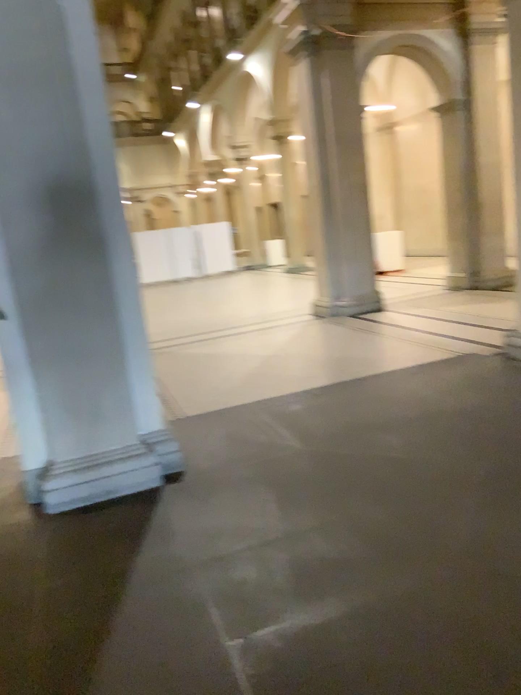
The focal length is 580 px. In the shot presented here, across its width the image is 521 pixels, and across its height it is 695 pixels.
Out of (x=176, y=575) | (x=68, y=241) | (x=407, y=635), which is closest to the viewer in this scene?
(x=407, y=635)

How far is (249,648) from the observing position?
7.12ft

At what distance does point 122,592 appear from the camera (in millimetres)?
2627

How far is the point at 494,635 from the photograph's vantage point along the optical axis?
209 cm

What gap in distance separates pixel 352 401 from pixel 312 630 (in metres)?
2.75

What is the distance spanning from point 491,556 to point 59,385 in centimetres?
255

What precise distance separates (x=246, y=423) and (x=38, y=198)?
2.34 meters

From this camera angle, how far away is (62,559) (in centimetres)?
297

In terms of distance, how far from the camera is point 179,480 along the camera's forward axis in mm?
3768

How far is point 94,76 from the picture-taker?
3.48m

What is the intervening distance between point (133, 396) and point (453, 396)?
2542 millimetres

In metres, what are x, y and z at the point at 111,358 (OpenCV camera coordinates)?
(-0.93, 0.12, 3.63)

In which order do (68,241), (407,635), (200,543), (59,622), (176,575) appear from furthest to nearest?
(68,241) > (200,543) > (176,575) > (59,622) > (407,635)

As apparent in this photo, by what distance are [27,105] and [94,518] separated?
7.82 ft

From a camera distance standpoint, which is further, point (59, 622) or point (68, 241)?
point (68, 241)

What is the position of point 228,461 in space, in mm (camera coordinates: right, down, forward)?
(-217, 840, 3988)

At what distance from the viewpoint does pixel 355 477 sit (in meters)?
3.47

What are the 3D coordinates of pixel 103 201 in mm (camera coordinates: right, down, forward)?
(-968, -861, 3578)

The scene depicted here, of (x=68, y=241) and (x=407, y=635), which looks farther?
(x=68, y=241)

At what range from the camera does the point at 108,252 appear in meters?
3.55

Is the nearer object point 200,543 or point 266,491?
point 200,543

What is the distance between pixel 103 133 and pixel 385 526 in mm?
2806

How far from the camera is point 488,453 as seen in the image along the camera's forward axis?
139 inches
